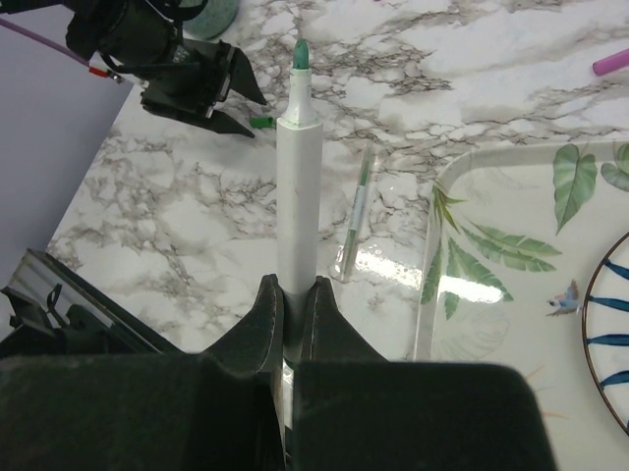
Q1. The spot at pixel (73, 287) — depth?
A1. 57.0 centimeters

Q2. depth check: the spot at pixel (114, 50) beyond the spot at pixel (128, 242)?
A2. No

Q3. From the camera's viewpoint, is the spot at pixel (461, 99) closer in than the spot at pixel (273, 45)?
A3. Yes

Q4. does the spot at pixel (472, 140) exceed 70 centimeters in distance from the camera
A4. No

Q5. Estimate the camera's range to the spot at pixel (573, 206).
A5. 31.0 centimeters

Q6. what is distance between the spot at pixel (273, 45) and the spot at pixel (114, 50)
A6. 27.4 centimeters

